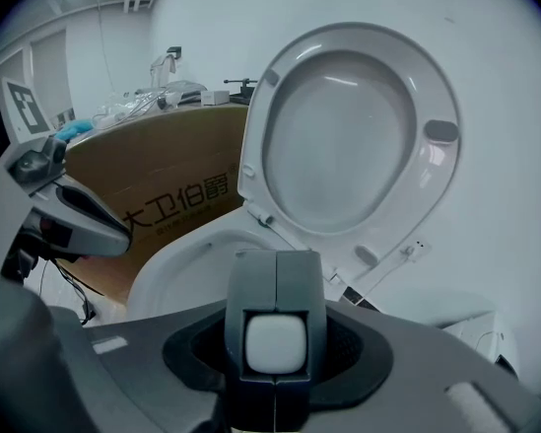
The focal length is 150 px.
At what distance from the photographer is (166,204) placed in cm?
37.4

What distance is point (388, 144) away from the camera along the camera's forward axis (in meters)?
0.155

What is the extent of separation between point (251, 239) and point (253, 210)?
0.077m

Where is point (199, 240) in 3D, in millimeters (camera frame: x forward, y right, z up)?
(350, -176, -58)

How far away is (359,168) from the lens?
0.641 feet

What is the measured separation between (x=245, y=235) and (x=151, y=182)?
27.8 cm

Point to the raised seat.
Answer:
[357, 134]

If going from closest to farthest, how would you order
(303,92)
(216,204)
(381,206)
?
(381,206), (303,92), (216,204)

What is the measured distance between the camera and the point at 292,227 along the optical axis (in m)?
0.333

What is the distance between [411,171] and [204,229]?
1.400 feet

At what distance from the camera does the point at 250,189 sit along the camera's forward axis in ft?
1.243

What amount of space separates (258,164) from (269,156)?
2.9cm

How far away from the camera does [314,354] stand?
0.058 metres

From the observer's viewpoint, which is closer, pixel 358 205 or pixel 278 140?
pixel 358 205

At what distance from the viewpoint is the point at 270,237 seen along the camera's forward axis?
0.385 m

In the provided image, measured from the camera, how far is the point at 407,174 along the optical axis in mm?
137

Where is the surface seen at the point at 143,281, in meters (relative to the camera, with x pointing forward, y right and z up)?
(0.252, -0.277, -0.137)

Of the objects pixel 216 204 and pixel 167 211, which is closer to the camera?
pixel 167 211
